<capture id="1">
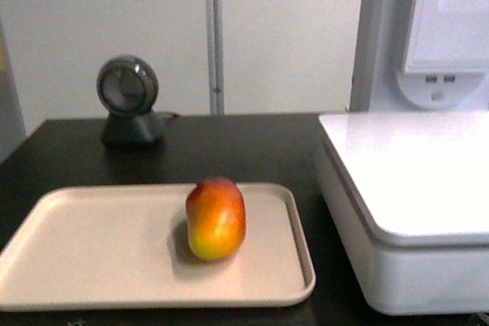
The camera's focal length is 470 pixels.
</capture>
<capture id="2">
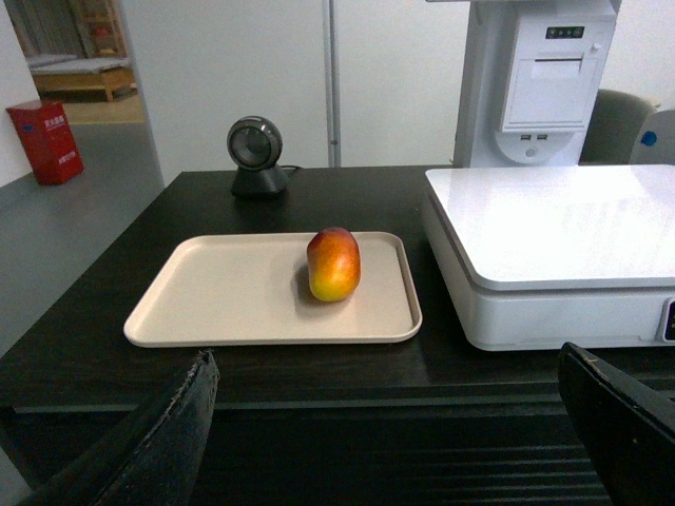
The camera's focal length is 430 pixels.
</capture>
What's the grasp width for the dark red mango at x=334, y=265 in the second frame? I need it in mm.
58
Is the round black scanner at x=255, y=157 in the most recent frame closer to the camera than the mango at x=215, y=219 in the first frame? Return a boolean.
false
